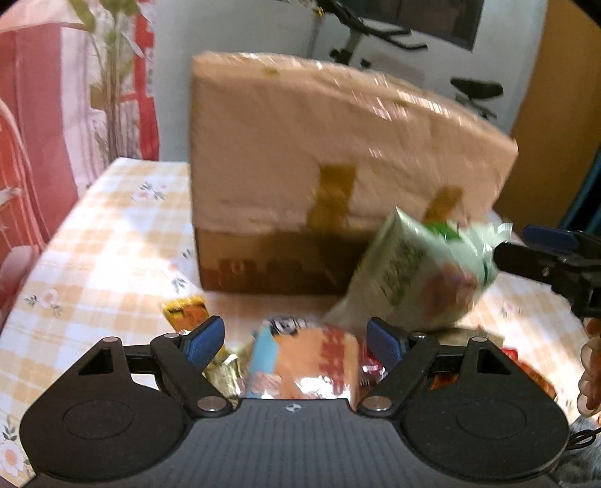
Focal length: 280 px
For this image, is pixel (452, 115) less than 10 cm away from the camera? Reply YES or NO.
NO
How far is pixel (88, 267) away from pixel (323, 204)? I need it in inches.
11.0 in
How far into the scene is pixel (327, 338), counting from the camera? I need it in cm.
19.5 cm
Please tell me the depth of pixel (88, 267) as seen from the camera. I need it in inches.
10.6 in
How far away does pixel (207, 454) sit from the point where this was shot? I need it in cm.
4.3 cm
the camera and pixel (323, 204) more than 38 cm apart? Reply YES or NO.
NO
